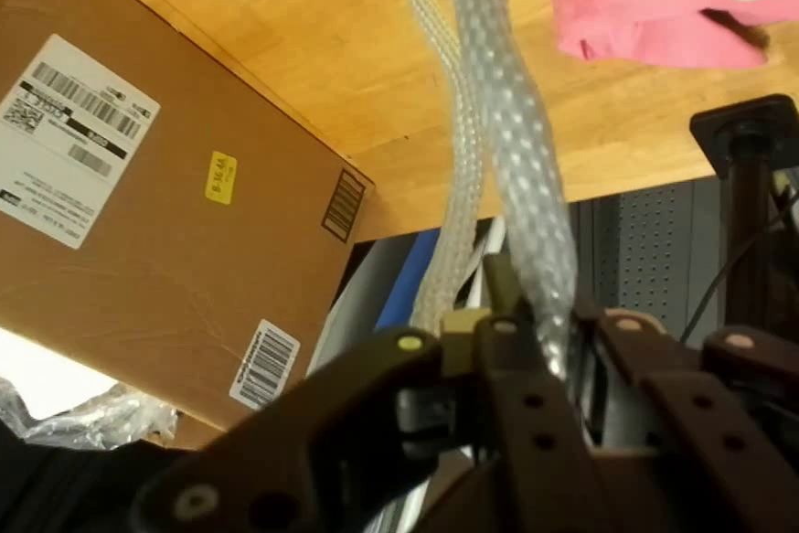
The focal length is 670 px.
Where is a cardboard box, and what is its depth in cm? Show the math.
Position in the image: (176, 231)
Endpoints: (20, 335), (224, 69)
Apparent size = √((224 - 20)² + (335 - 69)²) = 335 px
Actual size ≈ 30.5 cm
Depth = focal length · actual size / apparent size = 670 · 30.5 / 335 = 61.0 cm
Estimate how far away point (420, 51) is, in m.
0.579
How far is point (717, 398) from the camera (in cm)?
9.9
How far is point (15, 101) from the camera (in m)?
0.527
